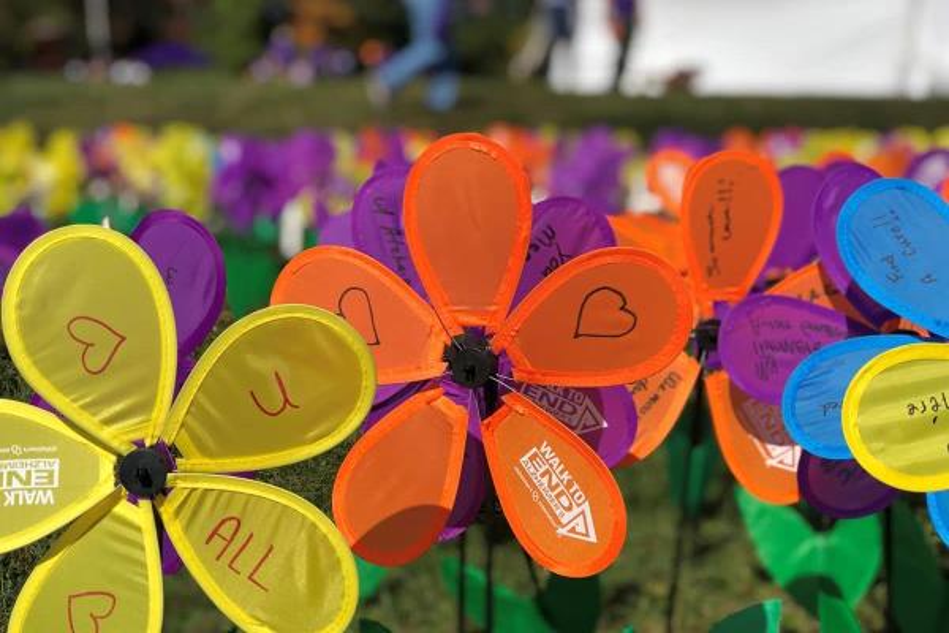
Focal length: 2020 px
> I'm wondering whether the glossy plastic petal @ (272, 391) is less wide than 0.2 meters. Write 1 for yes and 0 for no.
1
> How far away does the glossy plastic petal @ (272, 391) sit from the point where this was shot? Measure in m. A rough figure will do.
1.3 meters
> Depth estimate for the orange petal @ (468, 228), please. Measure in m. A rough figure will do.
1.4 meters
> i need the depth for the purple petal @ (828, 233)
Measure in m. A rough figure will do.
1.5 meters
